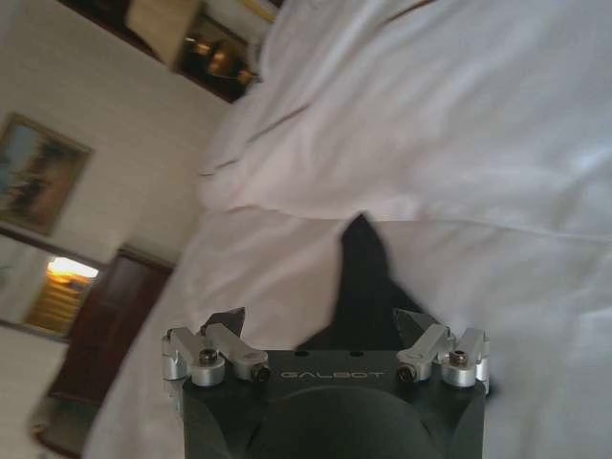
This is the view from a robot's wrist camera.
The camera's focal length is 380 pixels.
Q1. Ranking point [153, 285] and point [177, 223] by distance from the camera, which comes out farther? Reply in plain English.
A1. Point [177, 223] lies farther out.

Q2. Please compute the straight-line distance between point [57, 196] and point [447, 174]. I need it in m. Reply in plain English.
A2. Best guess: 3.5 meters.

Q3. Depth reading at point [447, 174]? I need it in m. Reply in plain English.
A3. Around 0.3 meters.

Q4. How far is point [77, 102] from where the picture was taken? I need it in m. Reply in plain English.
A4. Around 3.1 meters.

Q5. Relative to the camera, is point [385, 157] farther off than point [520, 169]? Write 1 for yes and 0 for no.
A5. 1

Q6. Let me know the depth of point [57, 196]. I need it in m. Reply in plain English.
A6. Around 3.1 meters.

